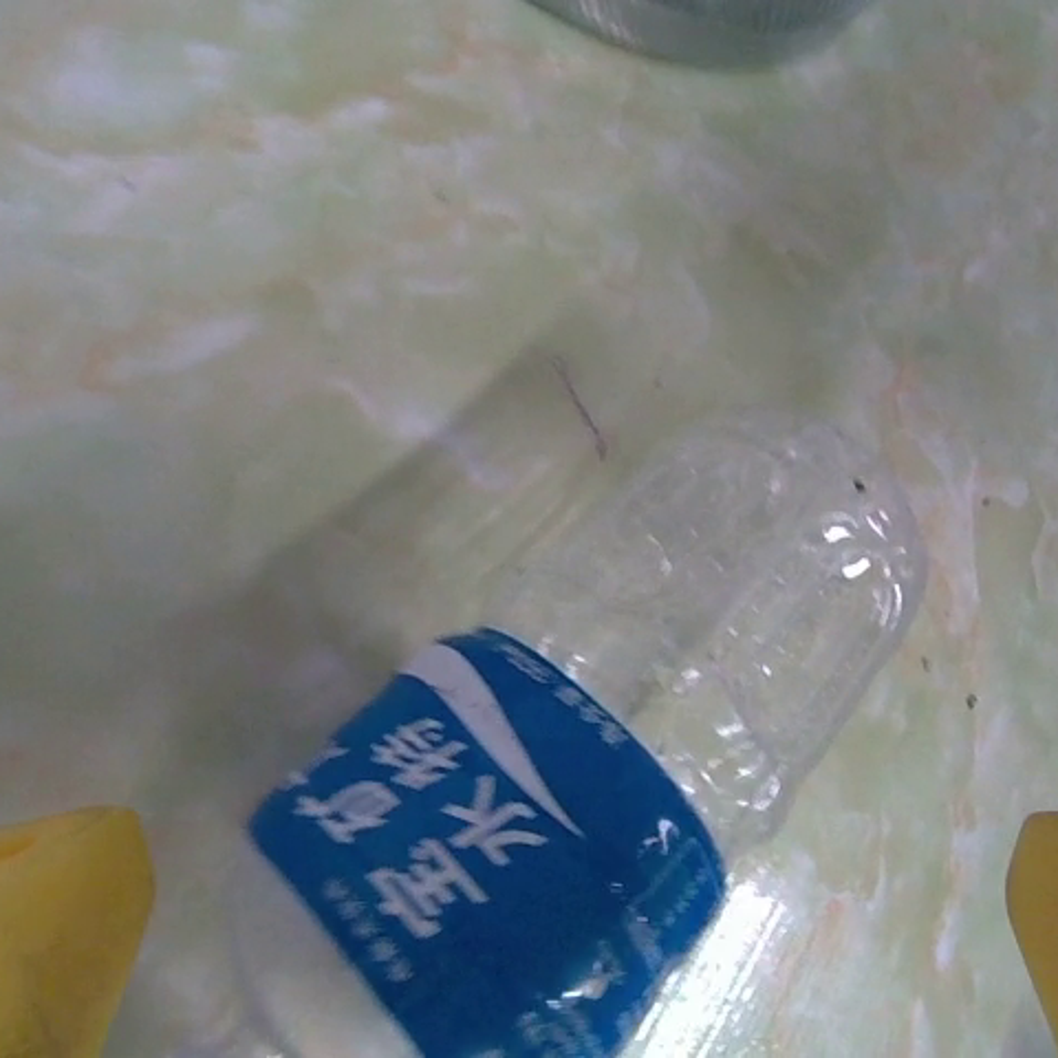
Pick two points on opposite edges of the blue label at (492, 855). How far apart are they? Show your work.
Physical size ≈ 5.6 cm
Endpoints: (360, 714), (643, 1016)
Size in pixels = √((643 - 360)² + (1016 - 714)²) = 414 px
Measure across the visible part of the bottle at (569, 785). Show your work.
Physical size ≈ 5.5 cm
Endpoints: (404, 671), (722, 892)
Size in pixels = √((722 - 404)² + (892 - 671)²) = 387 px
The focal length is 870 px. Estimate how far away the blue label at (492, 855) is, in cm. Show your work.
Distance = focal length · physical size / size in pixels = 870 · 5.6 / 414 = 11.8 cm
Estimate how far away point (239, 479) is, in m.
0.168
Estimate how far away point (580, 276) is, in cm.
21.6
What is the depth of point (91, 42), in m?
0.178
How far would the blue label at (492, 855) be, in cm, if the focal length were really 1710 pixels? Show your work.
Distance = focal length · physical size / size in pixels = 1710 · 5.6 / 414 = 23.1 cm
